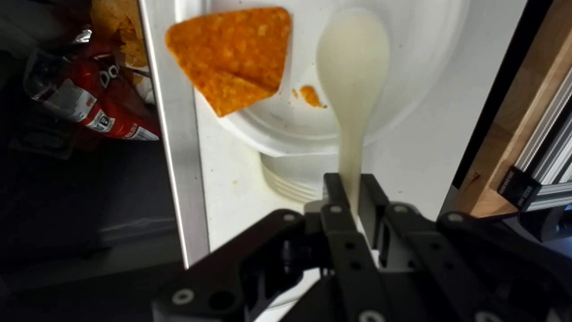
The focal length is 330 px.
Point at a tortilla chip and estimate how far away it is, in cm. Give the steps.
Location: (236, 49)
Opposite edges: (186, 75), (290, 36)
Apparent span = √((290 - 186)² + (75 - 36)²) = 111 px
Physical span ≈ 5.3 cm
Distance from the camera = focal length × physical span / apparent span = 330 × 5.3 / 111 = 15.8 cm
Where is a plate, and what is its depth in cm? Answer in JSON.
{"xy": [416, 66], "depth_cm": 19.5}
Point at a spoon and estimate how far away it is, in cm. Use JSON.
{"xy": [353, 66], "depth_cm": 16.7}
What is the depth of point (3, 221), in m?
0.406
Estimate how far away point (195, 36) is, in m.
0.138
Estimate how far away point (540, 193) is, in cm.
34.1
